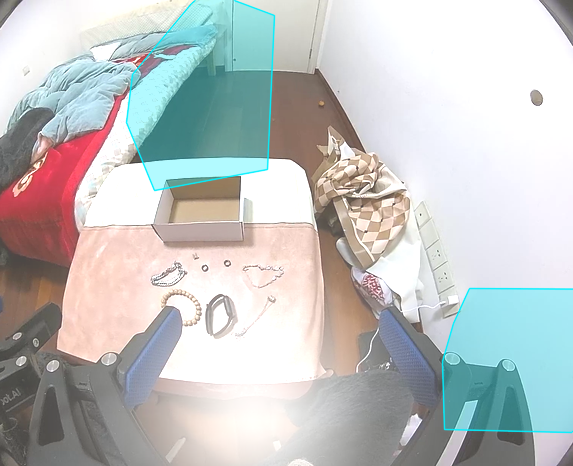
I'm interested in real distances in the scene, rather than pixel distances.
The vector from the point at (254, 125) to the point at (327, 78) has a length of 1.037 m.
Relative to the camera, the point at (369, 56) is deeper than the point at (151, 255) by 0.601 m.
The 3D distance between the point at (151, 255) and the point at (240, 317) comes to 0.232 m.
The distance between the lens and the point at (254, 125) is 1.456 m.
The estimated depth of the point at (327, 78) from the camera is 1.859 m.
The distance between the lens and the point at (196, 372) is 0.336 m.
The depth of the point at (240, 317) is 0.402 m.
